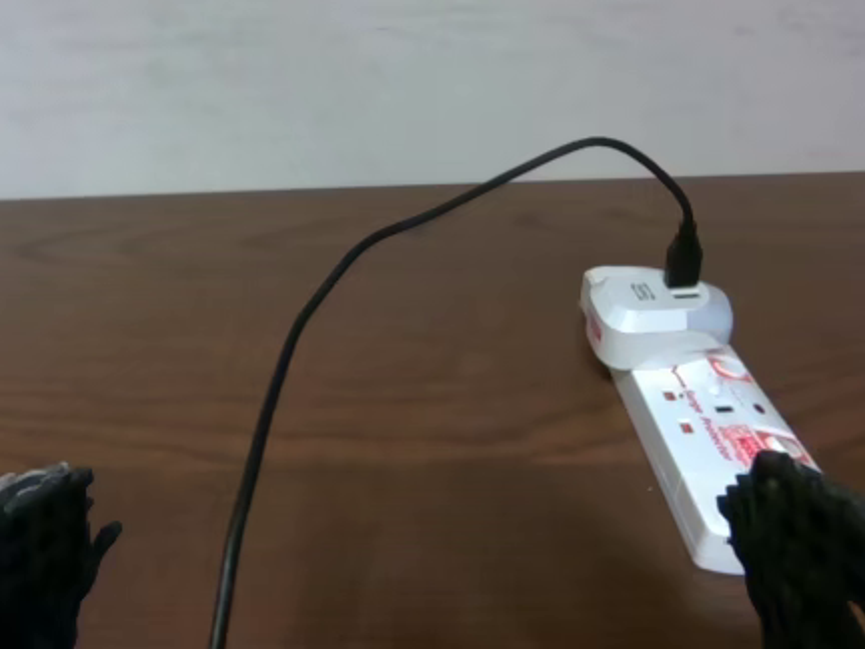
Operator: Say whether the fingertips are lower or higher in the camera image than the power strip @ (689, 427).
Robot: Lower.
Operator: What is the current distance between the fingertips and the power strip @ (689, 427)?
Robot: Approximately 0.245 metres.
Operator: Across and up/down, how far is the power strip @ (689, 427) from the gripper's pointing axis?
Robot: 0.133 metres right; 0.112 metres down.
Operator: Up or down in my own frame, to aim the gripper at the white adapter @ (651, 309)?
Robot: Down.
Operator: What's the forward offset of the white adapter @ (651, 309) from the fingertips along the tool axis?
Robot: Approximately 0.219 metres.
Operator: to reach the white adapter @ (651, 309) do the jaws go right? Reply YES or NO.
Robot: YES.
